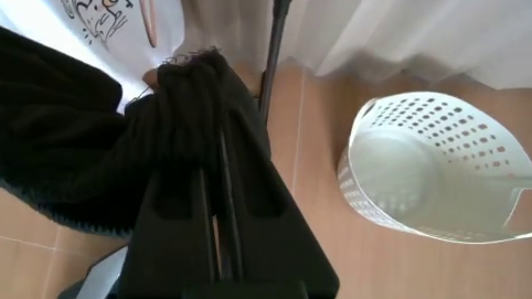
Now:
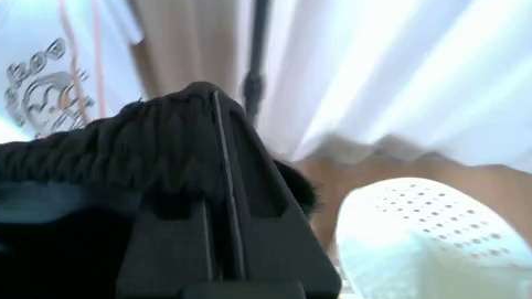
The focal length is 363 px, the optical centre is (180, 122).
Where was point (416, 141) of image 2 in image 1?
[444, 63]
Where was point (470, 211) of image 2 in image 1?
[482, 125]
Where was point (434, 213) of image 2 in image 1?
[447, 128]
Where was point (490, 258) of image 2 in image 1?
[491, 169]
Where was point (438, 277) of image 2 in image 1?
[440, 186]
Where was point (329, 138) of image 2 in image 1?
[356, 54]
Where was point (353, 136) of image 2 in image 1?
[381, 54]
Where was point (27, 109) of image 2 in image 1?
[76, 5]
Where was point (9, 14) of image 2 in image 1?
out of view
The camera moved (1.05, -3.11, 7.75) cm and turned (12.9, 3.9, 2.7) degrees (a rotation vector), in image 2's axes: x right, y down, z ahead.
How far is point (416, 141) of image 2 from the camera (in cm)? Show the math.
In image 1: (444, 63)
Lens distortion: small
Corrected for the turn = (444, 63) rotated by (-12.9, -3.9, -2.7) degrees = (404, 135)
Parallax in x = 404 - 416 = -12 px
Pixels from centre = 404 - 180 = 224 px
Depth = (focal length × move right - pixels from centre × move ahead) / parallax = (363 × 1.05 - 224 × 7.75) / (-12) = (381.15 - 1736) / (-12) = -1354.85 / (-12) = 112.9 cm
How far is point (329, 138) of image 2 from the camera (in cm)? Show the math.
In image 1: (356, 54)
Lens distortion: small
Corrected for the turn = (356, 54) rotated by (-12.9, -3.9, -2.7) degrees = (322, 130)
Parallax in y = 130 - 138 = -8 px, too small to triangulate
Depth by eye ≈ 117.3 cm
